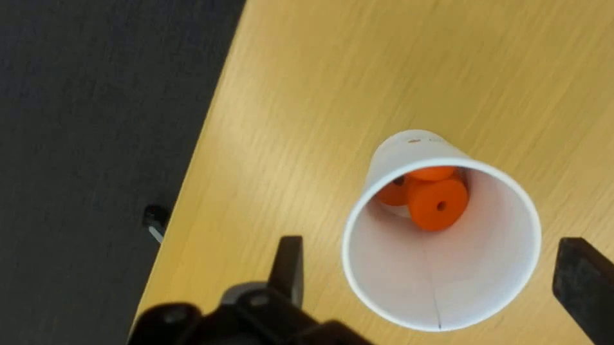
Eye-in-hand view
Input: The round orange block at (438, 199) — how wide is it in reality?
[A] 3.7 centimeters
[B] 12.5 centimeters
[C] 6.8 centimeters
Output: [A] 3.7 centimeters
Input: What depth does the camera see the white cup at (435, 279) at?
[A] 25.3 centimeters
[B] 11.2 centimeters
[C] 16.8 centimeters
[D] 7.4 centimeters
Output: [A] 25.3 centimeters
Input: How far are the round orange block at (438, 199) and the white cup at (435, 279) from each other?
[A] 6.2 centimeters
[B] 8.7 centimeters
Output: [A] 6.2 centimeters
